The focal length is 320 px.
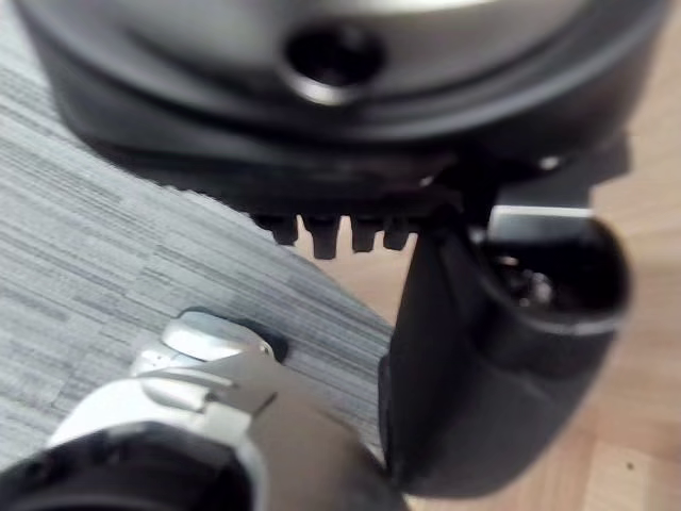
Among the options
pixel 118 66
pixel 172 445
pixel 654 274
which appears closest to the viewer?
pixel 118 66

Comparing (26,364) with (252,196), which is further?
(26,364)

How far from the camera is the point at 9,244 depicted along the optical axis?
18.63 inches

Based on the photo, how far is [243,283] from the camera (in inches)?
21.96

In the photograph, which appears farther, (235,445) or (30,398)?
(30,398)

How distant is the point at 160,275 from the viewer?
0.525 metres

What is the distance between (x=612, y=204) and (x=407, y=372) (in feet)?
0.455

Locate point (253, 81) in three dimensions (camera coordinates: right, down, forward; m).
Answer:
(-0.012, -0.022, 0.037)

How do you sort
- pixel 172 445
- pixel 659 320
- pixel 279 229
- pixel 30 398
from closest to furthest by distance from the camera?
pixel 172 445 < pixel 279 229 < pixel 659 320 < pixel 30 398

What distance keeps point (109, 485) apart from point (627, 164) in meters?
0.101

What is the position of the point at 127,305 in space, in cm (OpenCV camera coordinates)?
(-36.3, 4.7, 50.6)

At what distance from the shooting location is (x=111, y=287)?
50.3 centimetres

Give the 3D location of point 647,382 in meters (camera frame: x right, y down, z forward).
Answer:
(0.220, 0.080, 0.238)

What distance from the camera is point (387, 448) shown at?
7.9cm

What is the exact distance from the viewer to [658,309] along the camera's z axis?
0.564ft

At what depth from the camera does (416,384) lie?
0.192 ft

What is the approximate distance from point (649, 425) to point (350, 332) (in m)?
0.415

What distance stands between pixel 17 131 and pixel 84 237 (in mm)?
206

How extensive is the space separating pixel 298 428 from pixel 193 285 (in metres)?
0.518

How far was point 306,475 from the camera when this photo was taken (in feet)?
0.241

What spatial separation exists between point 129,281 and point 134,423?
548 mm

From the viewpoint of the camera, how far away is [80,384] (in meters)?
0.475

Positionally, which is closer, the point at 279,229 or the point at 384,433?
the point at 384,433
